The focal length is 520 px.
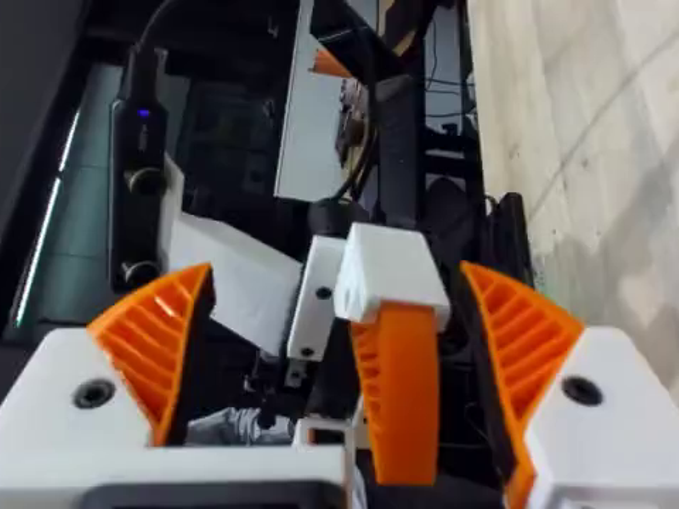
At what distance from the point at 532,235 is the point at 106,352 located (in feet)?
1.248

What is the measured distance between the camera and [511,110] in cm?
50.6

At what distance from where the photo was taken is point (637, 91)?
1.064 ft

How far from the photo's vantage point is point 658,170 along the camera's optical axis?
11.83 inches

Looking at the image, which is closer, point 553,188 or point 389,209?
point 553,188

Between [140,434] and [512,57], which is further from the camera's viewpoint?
[512,57]

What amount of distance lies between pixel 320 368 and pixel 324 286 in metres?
0.052

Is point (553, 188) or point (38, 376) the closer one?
point (38, 376)

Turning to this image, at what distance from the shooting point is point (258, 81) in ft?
9.232

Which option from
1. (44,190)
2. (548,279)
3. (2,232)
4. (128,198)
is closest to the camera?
(128,198)

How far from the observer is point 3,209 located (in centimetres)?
225.2

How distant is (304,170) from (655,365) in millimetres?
1948

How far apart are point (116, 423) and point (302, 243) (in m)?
0.218

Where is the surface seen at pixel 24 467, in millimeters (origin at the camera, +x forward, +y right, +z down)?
(97, -60, 40)

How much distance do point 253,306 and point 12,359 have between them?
205.4 cm

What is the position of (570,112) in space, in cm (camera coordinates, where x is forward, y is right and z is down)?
(39.9, 17.7, -10.9)

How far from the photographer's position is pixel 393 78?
0.974 metres

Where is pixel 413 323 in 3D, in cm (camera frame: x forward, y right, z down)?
(17.3, 2.5, 2.3)

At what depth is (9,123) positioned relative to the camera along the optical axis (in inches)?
95.07

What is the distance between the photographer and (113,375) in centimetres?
12.0

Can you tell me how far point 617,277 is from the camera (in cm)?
32.6

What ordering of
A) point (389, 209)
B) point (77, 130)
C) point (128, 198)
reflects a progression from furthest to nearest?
point (77, 130) → point (389, 209) → point (128, 198)

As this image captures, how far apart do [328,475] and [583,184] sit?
0.341 meters
